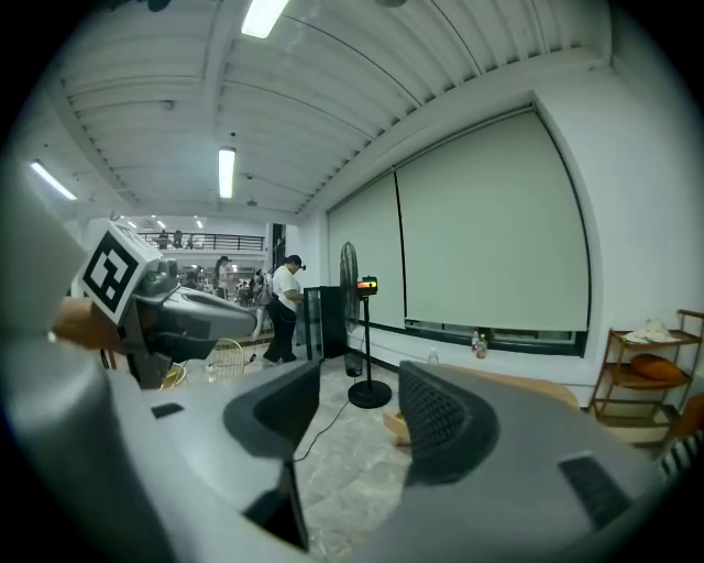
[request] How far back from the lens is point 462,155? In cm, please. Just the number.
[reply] 127.9
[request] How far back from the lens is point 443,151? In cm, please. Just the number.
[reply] 141.6
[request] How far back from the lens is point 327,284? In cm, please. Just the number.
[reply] 326.9
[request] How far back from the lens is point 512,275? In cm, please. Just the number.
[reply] 108.3
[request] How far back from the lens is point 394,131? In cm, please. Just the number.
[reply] 158.7
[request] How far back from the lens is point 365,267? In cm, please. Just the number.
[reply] 245.9
